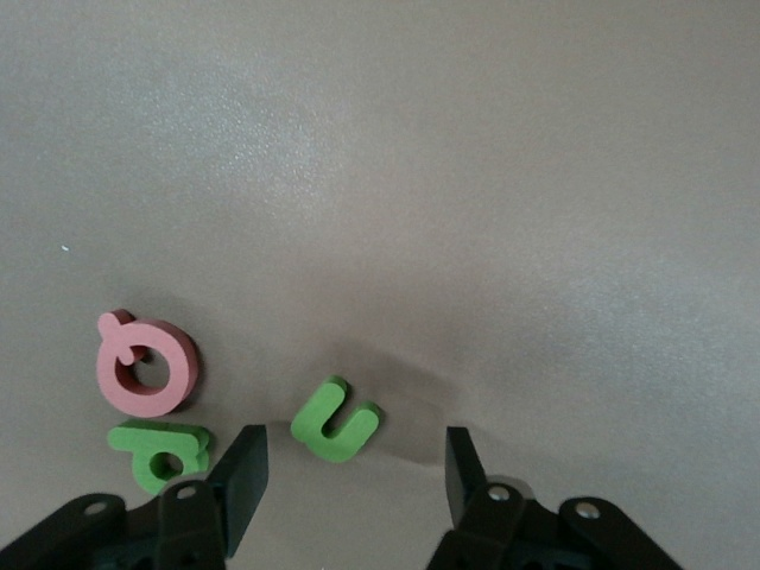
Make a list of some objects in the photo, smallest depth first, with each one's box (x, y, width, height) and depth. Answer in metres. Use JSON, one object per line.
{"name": "pink foam letter", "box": [96, 309, 102, 109], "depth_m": 0.153}
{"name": "green foam letter", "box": [291, 376, 91, 87], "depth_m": 0.155}
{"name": "green foam letter", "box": [108, 419, 102, 75], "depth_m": 0.157}

